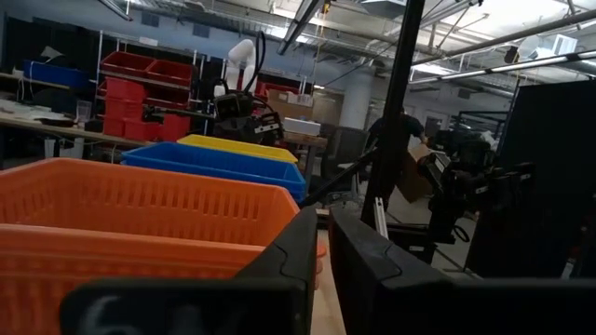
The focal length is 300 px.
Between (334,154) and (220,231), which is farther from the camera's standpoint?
(334,154)

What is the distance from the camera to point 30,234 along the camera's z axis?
0.099 meters

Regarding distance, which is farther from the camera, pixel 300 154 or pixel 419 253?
pixel 300 154

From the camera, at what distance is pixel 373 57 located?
5099 mm

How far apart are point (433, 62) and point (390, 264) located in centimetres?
564.4

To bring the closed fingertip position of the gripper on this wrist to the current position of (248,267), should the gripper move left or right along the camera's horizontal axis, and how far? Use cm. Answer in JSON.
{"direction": "left", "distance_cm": 2.1}

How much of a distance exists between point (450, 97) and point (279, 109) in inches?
142.23

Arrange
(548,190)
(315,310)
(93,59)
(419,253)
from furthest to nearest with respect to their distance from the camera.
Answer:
(93,59), (548,190), (419,253), (315,310)

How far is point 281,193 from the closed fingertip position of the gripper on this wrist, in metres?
0.107

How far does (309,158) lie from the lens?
101.46 inches

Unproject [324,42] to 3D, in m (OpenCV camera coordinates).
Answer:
(0.409, -2.146, 5.040)

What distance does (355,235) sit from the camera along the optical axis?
0.266 ft

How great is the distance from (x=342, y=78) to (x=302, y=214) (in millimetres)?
5256

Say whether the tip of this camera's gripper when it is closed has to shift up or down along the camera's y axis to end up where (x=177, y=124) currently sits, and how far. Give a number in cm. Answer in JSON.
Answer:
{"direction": "up", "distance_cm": 37.1}

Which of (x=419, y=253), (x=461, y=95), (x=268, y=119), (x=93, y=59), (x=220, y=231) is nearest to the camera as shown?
(x=220, y=231)

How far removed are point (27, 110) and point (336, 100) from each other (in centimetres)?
384.2

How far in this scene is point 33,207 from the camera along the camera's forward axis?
0.545 feet

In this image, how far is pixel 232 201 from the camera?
0.721 ft

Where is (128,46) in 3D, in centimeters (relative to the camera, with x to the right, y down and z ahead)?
(-272.2, -195.1, 472.4)

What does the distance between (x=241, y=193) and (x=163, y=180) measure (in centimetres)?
5.5

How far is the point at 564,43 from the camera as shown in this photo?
3.704 meters

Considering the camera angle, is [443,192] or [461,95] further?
[461,95]

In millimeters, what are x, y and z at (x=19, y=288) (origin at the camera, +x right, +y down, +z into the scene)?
(-97, 41, 103)

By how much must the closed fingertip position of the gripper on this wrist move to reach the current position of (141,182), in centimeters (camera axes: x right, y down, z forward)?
(-12.0, -1.0, 9.8)

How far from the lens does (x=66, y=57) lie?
14.224 feet

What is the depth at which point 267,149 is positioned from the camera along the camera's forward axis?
1.596ft

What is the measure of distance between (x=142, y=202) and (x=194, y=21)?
217.21 inches
